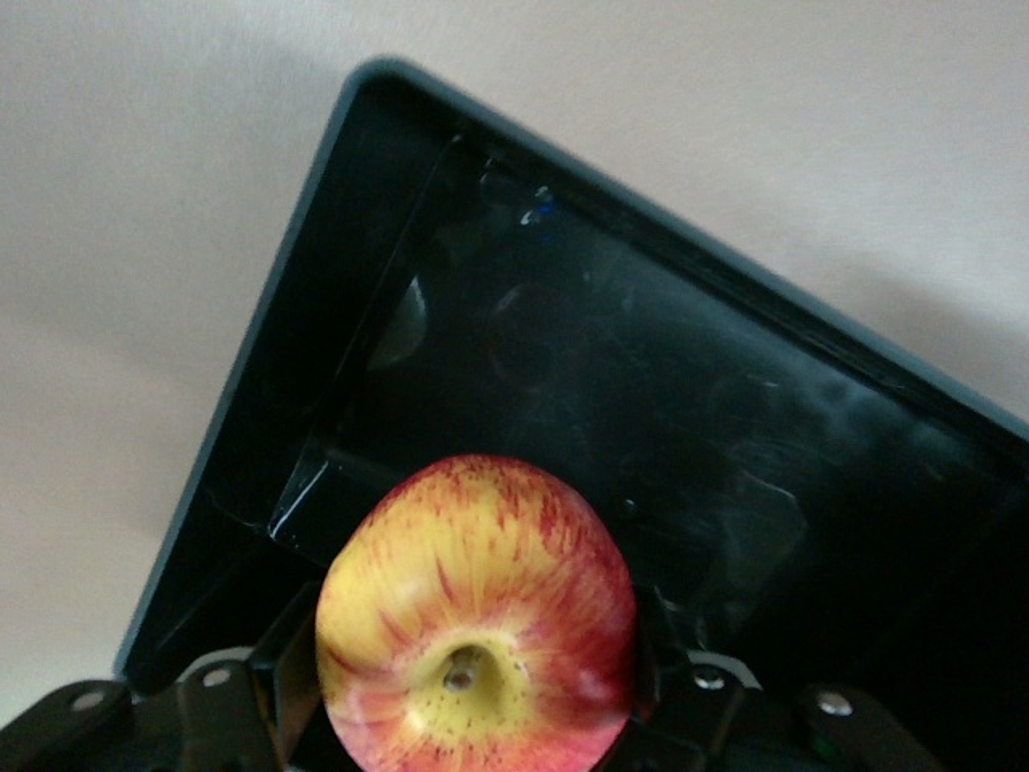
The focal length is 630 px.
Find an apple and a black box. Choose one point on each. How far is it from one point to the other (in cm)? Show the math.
Apple: pixel (475, 618), depth ~ 11.8 cm
Black box: pixel (643, 370), depth ~ 27.6 cm
Gap in the image plane ~ 8.3 cm
Depth gap = 27.6 - 11.8 = 15.8 cm
Straight-line distance = sqrt(gap in the image plane**2 + depth gap**2) = sqrt(8.3**2 + 15.8**2) = 17.8 cm
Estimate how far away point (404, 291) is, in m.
0.275
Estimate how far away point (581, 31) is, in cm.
23.8
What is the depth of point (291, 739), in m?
0.130
